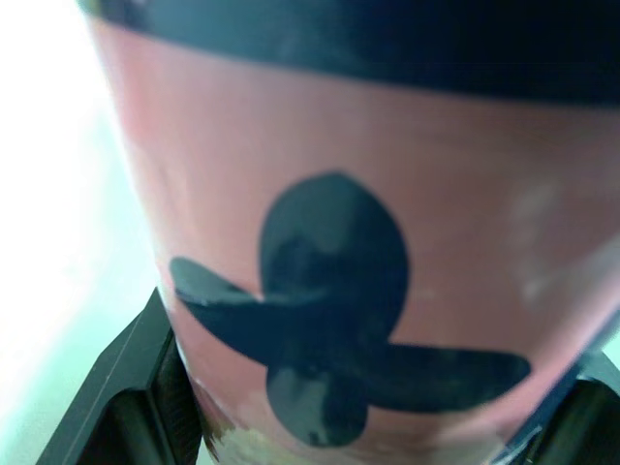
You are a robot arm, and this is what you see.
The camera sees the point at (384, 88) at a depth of 4.0cm.
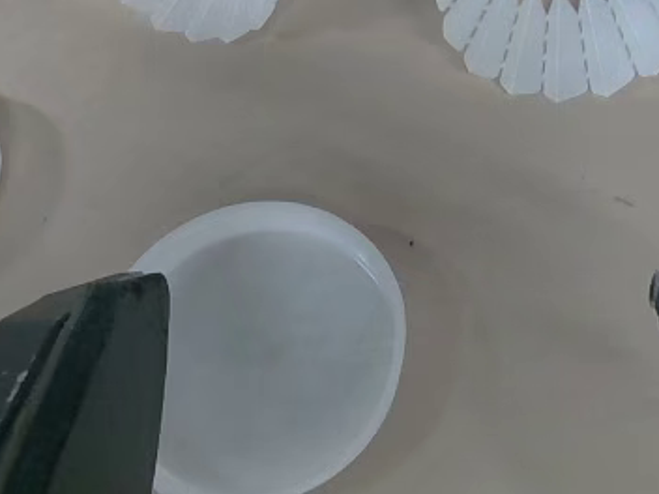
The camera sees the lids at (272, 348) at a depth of 15.1cm.
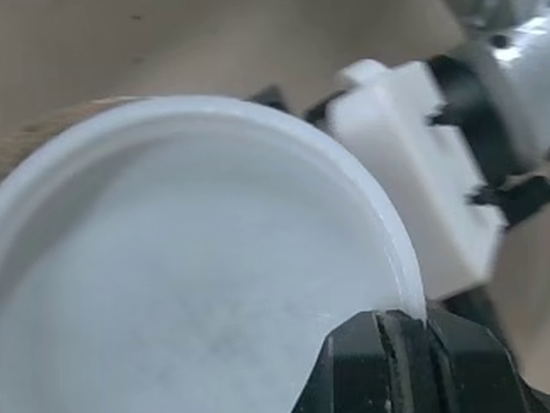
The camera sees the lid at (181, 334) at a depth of 10.8cm.
